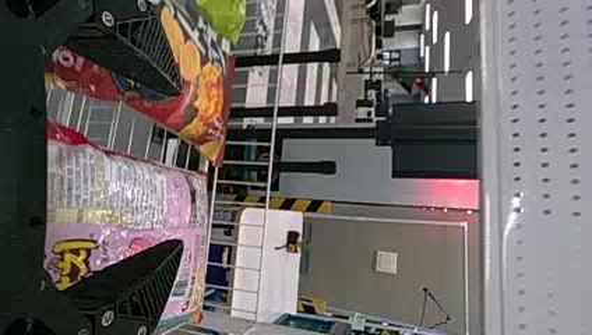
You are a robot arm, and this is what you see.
Tell me the distance from the viewpoint to point (474, 143). Roughly is fine. Don't use digits. forty-seven inches
What's the 3D distance point (370, 225) to point (578, 186)? Roughly is fine. Don't use digits. sixty-five inches
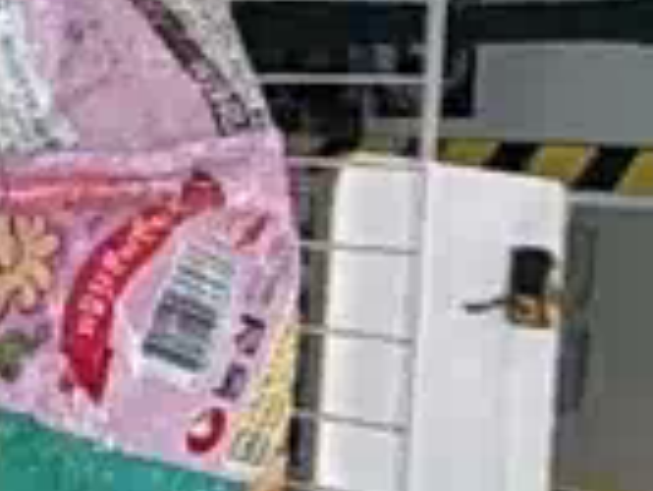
Tell me the distance from the viewpoint to point (625, 439). Roughly is fine. Don't use digits. seventy-five inches
What's the 3D distance point (336, 463) to point (645, 454)? Roughly is fine. Don't use digits. forty-five inches
